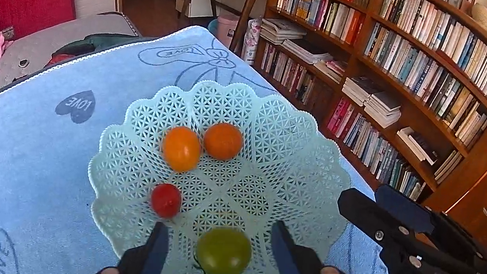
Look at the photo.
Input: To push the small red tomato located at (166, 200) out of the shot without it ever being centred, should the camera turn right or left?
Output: right
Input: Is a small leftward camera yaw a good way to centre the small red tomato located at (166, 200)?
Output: yes
